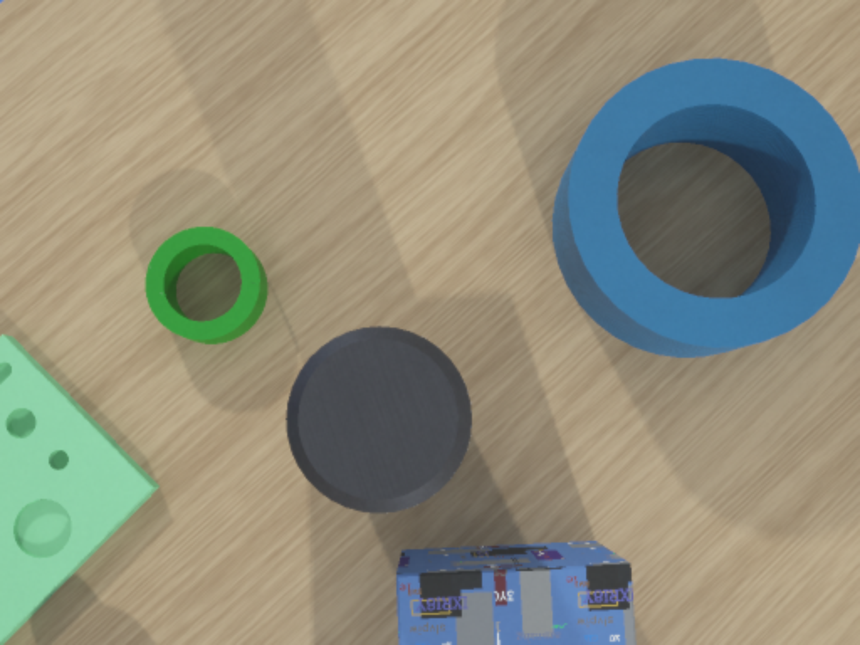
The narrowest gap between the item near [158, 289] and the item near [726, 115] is 0.124 metres.
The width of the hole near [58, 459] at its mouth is 0.008 metres.
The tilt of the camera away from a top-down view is 7°.
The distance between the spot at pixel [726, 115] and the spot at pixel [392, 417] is 0.201 metres.
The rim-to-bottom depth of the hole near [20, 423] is 0.006 metres.
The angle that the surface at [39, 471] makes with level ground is 0°.
